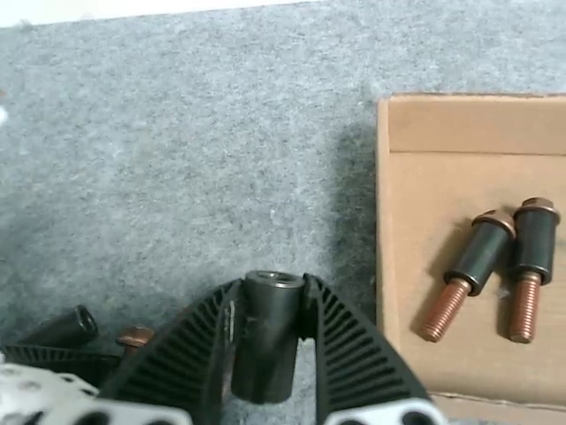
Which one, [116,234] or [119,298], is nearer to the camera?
[119,298]

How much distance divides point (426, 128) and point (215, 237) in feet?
0.445

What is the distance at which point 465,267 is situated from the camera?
0.593 feet

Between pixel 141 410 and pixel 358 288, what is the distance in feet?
0.453

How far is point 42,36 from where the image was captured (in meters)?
0.366

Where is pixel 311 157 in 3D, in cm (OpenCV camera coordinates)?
(1.2, -3.5, 25.1)

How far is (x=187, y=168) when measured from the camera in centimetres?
25.2

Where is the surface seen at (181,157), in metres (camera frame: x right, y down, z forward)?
(-0.072, -0.036, 0.259)

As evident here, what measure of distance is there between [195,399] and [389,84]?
263mm

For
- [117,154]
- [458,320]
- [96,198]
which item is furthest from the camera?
[117,154]

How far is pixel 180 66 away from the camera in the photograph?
0.321m

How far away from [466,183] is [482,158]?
2.4 cm

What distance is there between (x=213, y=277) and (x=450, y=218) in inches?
5.10

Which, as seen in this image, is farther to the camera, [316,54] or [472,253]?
[316,54]

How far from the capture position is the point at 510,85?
0.920 feet

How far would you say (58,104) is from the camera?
302 millimetres

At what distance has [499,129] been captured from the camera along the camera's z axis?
22.7 centimetres

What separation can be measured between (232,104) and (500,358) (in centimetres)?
22.6

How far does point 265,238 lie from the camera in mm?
216

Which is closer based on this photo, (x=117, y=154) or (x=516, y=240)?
(x=516, y=240)

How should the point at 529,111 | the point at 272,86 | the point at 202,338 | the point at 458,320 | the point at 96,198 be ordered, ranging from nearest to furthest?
the point at 202,338 → the point at 458,320 → the point at 529,111 → the point at 96,198 → the point at 272,86

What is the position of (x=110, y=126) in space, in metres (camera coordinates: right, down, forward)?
(-0.129, -0.061, 0.282)

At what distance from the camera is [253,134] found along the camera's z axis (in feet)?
0.877
